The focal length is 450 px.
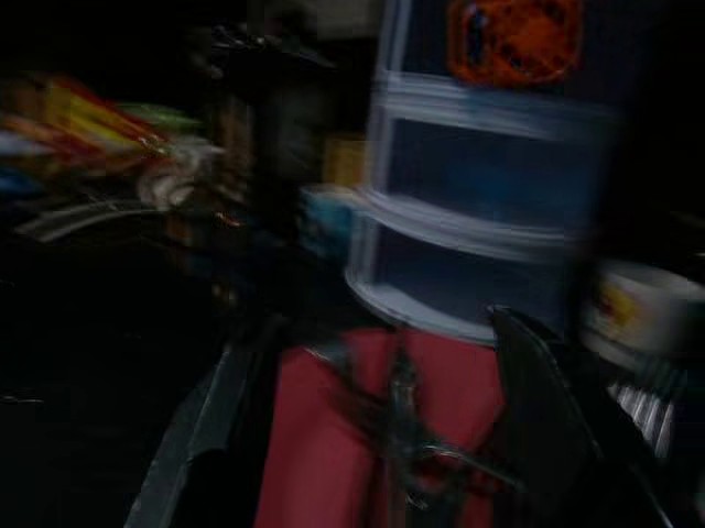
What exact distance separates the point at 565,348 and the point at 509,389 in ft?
0.050

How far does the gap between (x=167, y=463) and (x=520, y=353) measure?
0.226 feet

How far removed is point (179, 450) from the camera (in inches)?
2.62

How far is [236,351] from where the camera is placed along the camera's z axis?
8.5 centimetres

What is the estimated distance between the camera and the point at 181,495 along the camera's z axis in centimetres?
6.1

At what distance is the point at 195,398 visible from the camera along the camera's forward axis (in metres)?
0.076

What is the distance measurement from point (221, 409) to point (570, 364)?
63 millimetres

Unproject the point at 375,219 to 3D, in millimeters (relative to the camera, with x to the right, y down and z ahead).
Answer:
(23, -38, 477)

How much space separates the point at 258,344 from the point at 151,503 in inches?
1.24

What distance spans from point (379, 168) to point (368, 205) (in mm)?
42

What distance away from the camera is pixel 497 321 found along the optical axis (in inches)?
4.26

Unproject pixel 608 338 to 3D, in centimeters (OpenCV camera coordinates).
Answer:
(26.3, 8.6, 45.8)

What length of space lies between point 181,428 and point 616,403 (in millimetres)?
74

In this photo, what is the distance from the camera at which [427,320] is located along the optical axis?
445mm

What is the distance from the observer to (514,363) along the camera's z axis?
94 millimetres

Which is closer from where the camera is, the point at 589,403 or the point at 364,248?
the point at 589,403

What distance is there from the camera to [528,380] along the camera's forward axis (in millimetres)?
87

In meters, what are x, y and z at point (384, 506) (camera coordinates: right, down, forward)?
(0.016, 0.128, 0.226)

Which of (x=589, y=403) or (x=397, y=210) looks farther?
(x=397, y=210)

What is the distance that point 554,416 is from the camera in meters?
0.076
